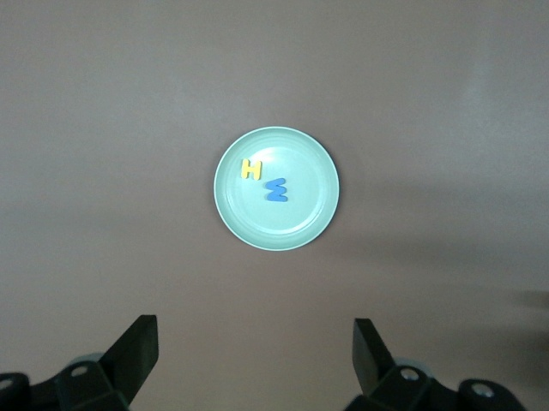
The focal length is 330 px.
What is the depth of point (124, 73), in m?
0.544
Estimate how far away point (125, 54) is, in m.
0.539
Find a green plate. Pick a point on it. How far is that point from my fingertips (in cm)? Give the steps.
Where the fingertips would meet: pixel (256, 334), depth ~ 16.4 cm
Green plate: pixel (300, 223), depth ~ 55.4 cm
Ahead = object depth - fingertip depth = 55.4 - 16.4 = 39.0 cm
Right of the fingertips ~ 4.9 cm
Down from the fingertips ~ -3.9 cm
Straight-line distance = sqrt(ahead**2 + right**2 + down**2) = sqrt(39.0**2 + 4.9**2 + (-3.9)**2) = 39.5 cm
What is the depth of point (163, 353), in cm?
62.7
